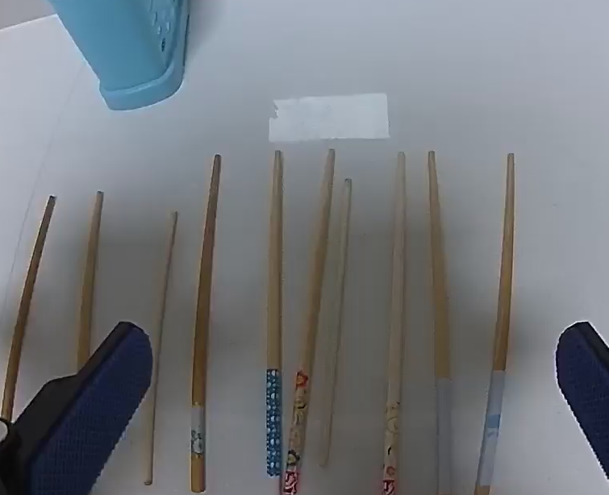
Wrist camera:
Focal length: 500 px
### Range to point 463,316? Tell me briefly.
From the lens, point 463,316 is about 298 mm away.

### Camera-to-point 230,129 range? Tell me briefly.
The range from the camera to point 230,129 is 386 mm.

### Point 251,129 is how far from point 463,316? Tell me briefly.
Point 251,129 lies at a distance from point 463,316 of about 214 mm.

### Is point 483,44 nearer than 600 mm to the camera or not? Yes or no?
yes

